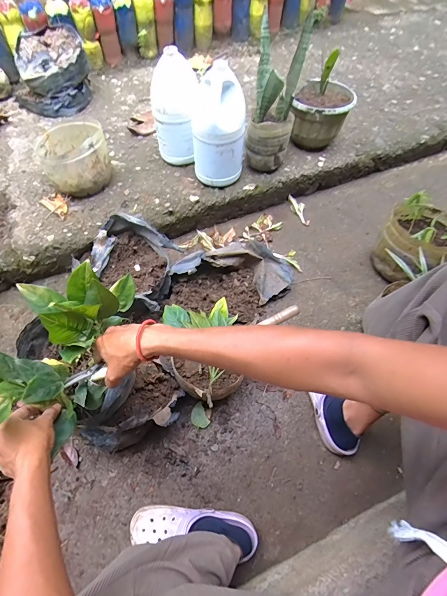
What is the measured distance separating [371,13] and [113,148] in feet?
5.79

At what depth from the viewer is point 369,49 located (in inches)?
65.31

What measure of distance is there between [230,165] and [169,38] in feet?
2.96

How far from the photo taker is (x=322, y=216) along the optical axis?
1157mm

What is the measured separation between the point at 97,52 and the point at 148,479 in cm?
164.5

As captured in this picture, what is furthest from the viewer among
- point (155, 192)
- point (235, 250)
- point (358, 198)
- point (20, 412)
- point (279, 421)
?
point (358, 198)

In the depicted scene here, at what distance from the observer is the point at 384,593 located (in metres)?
0.32

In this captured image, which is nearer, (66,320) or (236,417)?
(66,320)

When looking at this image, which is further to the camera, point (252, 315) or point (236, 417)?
point (252, 315)

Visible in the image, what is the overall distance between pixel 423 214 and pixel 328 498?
2.720 feet

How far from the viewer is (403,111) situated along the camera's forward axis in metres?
1.42

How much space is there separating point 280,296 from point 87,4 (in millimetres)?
1343

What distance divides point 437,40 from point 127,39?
1.70m

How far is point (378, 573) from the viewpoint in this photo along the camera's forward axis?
0.43 meters

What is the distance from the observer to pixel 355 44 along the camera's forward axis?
1636 mm

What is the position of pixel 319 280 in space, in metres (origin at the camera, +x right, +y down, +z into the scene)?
(0.301, -0.051, 0.996)

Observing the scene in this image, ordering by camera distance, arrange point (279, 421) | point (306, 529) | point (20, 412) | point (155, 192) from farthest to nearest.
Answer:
1. point (155, 192)
2. point (279, 421)
3. point (306, 529)
4. point (20, 412)

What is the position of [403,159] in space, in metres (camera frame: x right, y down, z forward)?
(0.727, -0.559, 1.328)

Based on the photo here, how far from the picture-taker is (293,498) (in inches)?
26.05

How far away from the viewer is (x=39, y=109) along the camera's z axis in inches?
46.31

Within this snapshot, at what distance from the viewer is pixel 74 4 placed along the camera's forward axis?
1216mm

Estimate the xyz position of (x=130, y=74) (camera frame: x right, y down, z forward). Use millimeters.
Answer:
(-412, -977, 1380)

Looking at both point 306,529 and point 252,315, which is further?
point 252,315
